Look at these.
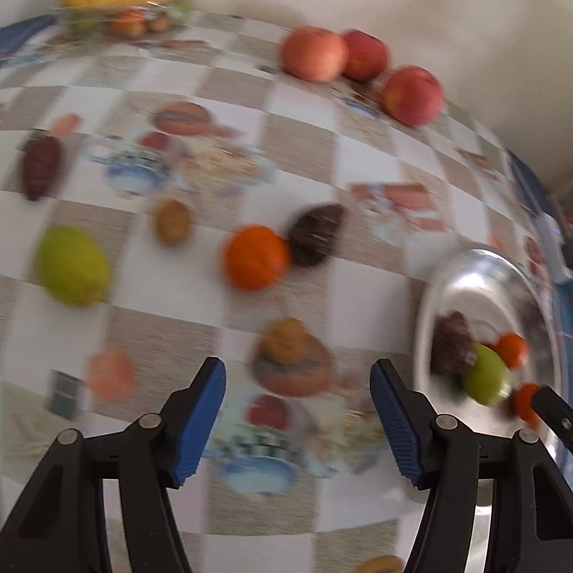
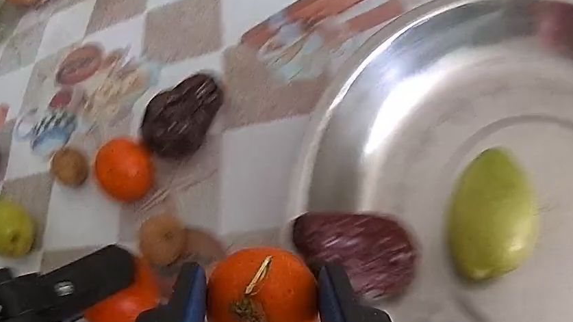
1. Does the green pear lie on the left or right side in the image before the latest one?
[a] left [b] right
[a] left
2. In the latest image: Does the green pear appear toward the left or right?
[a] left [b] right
[b] right
